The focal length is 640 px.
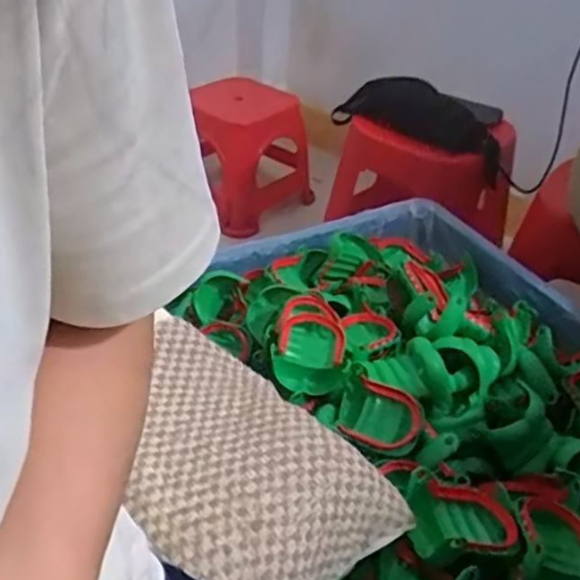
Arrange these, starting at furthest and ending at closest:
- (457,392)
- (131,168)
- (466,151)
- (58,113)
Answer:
(466,151)
(457,392)
(131,168)
(58,113)

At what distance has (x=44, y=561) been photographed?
0.261 meters

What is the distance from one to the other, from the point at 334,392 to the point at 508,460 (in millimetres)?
211

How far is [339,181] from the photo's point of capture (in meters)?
1.314

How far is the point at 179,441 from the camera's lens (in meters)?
0.556

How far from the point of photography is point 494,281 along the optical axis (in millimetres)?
925

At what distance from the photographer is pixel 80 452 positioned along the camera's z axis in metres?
0.302

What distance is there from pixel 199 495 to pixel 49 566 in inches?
9.65

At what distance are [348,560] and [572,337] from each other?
452mm

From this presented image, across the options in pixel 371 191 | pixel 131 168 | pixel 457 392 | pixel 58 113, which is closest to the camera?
pixel 58 113

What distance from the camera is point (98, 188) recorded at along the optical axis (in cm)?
26.2

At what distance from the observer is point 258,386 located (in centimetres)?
62.9

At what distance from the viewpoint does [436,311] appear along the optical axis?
82.2 centimetres

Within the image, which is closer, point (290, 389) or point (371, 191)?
point (290, 389)

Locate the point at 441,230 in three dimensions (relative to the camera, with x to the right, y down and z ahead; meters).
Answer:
(0.240, -0.095, 1.022)

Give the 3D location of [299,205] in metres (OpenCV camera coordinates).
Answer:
(0.029, -0.245, 1.877)

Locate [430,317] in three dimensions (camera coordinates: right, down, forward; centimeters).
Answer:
(18.2, 3.6, 83.1)

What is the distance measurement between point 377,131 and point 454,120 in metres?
0.144

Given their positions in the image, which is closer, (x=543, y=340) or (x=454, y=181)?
(x=543, y=340)

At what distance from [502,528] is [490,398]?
0.588 ft

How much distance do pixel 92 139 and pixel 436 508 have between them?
1.618ft

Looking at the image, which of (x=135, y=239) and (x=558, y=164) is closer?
(x=135, y=239)

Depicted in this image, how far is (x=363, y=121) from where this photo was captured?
1.235 metres
